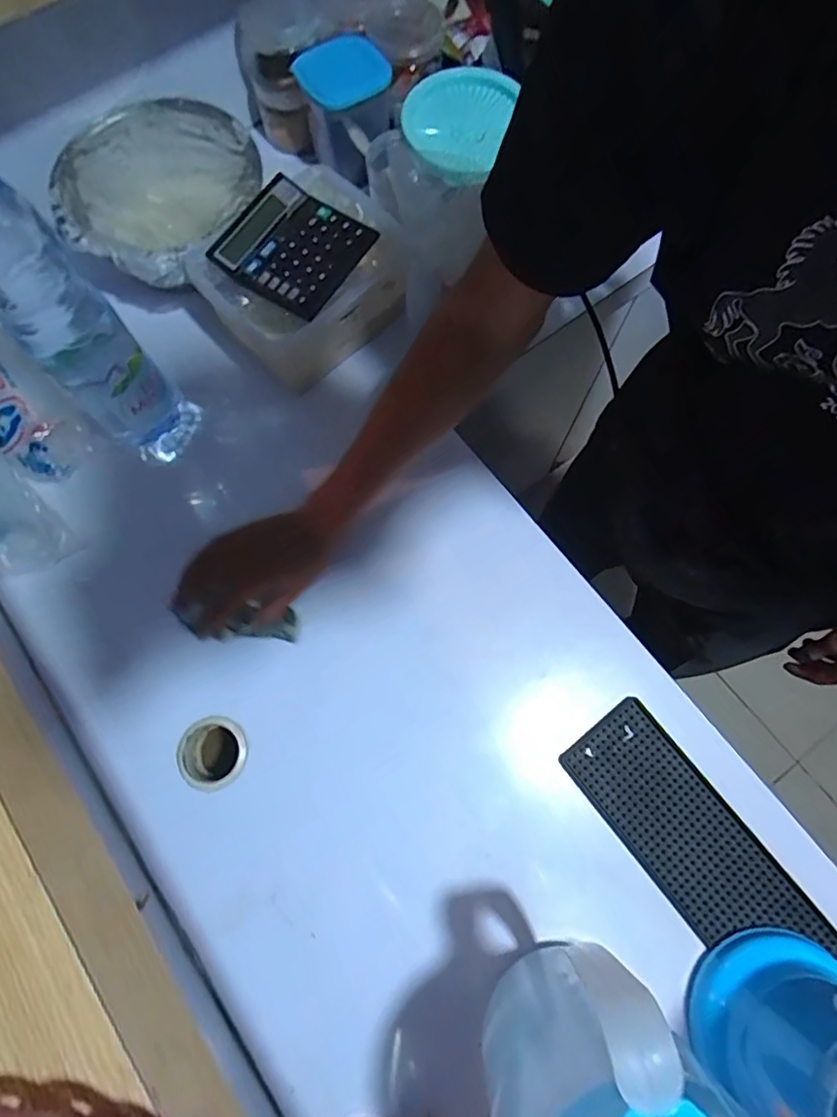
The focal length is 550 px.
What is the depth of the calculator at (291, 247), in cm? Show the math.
Opposite edges: (325, 202), (254, 294)
True size ≈ 12.1 cm
Apparent size = √((325 - 254)² + (294 - 202)²) = 116 px
Depth = focal length × true size / apparent size = 550 × 12.1 / 116 = 57.4 cm
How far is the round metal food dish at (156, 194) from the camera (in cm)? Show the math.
Opposite edges: (213, 104), (96, 256)
True size ≈ 22.0 cm
Apparent size = √((213 - 96)² + (256 - 104)²) = 192 px
Depth = focal length × true size / apparent size = 550 × 22.0 / 192 = 63.0 cm
